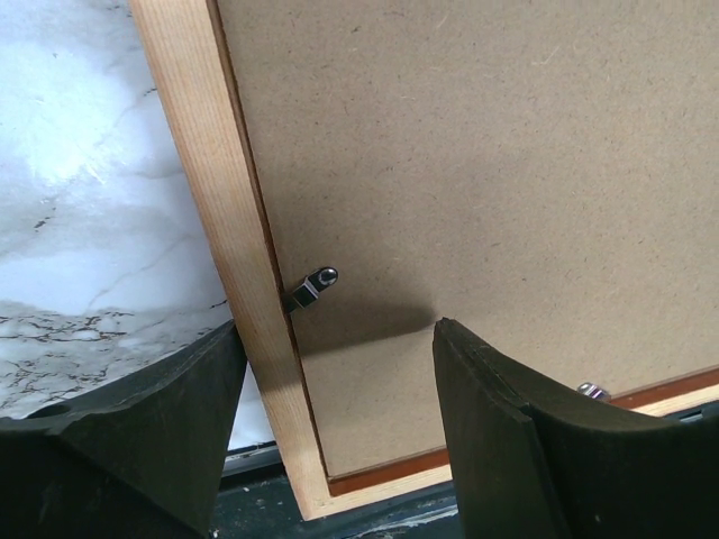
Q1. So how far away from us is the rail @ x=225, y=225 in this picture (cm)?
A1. 11.6 centimetres

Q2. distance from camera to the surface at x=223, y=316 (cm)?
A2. 14.6 centimetres

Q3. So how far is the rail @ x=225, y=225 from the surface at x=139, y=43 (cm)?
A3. 4.6 centimetres

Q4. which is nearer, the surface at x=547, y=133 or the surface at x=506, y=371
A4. the surface at x=506, y=371

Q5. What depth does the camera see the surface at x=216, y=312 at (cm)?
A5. 14.5 centimetres

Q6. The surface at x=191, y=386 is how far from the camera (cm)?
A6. 9.7 centimetres

